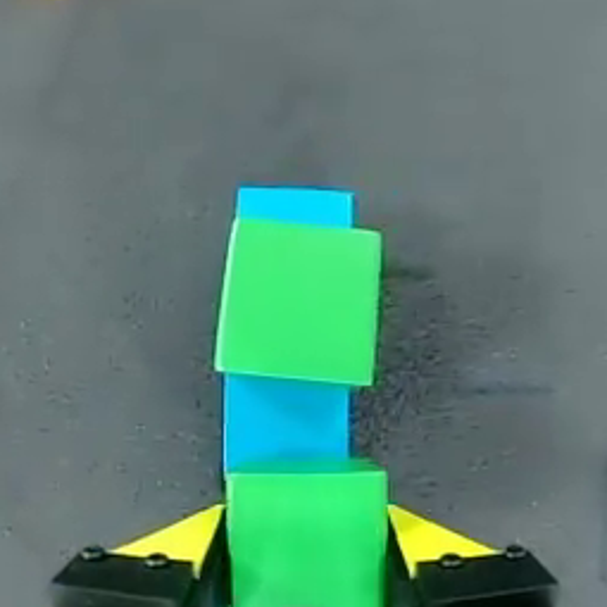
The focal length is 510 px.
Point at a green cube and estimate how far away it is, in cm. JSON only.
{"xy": [298, 282], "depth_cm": 9.3}
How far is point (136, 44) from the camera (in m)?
0.17
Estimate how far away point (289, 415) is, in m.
0.12
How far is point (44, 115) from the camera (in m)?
0.16
